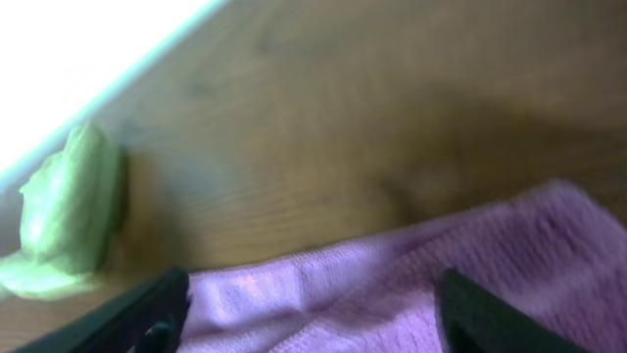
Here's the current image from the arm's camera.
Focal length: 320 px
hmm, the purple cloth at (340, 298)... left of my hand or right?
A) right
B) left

A)

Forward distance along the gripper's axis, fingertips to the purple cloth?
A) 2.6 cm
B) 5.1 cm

B)

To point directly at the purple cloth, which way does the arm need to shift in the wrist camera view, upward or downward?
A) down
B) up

A)

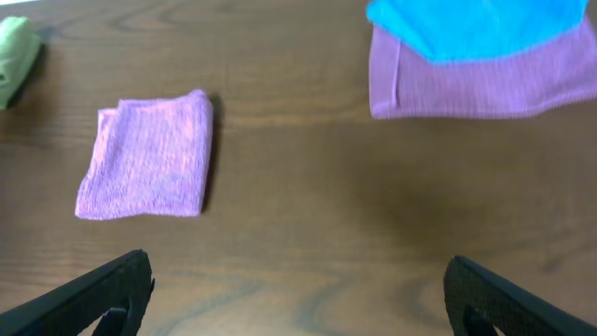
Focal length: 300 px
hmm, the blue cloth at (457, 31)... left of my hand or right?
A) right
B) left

A)

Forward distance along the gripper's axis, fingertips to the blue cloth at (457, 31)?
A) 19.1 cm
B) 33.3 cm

B)

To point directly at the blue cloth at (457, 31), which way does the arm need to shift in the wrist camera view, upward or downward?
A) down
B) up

B)

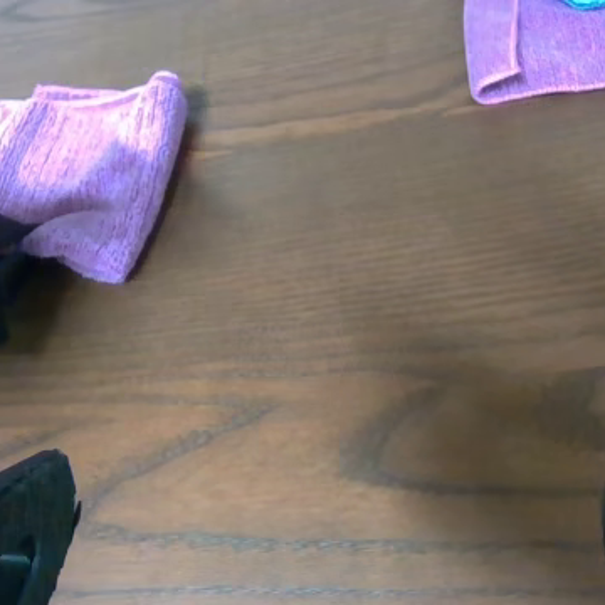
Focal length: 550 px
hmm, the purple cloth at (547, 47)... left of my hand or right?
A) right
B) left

A)

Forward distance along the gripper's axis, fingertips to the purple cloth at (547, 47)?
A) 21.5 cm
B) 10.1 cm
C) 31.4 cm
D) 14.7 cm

C)

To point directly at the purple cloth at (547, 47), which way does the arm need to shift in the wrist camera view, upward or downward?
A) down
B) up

B)

